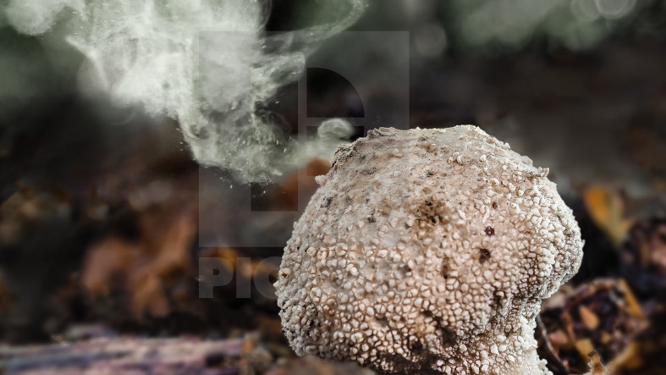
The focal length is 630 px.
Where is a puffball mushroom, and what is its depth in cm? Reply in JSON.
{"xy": [429, 262], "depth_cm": 9.0}
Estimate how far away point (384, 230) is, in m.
0.092
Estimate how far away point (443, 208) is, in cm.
9.3
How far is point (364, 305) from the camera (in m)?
0.090
